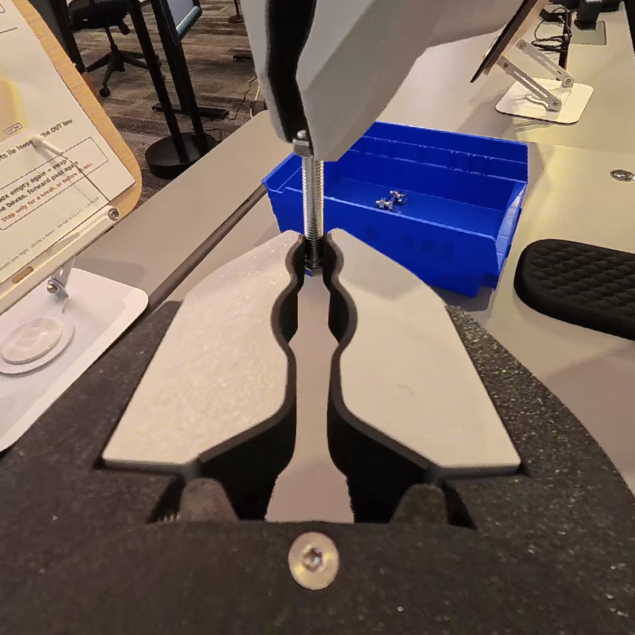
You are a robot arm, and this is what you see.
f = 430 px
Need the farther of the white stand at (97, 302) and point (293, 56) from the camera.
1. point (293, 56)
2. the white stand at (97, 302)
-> 2
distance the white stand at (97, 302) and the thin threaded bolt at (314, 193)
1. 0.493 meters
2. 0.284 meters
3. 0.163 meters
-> 1
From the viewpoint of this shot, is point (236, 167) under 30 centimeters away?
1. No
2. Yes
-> 1
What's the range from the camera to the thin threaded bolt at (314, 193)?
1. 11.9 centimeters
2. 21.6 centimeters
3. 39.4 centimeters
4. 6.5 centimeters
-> 1
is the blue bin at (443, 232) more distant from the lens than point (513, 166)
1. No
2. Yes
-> 1
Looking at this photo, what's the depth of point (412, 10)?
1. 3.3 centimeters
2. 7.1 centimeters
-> 2
